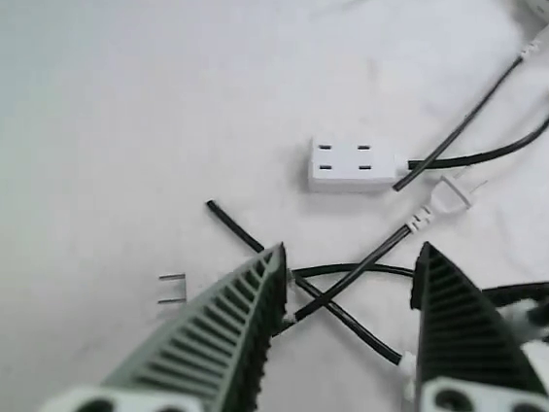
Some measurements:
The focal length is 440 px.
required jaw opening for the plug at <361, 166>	1.2 inches
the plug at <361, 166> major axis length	2.4 inches
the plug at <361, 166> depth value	10.0 inches
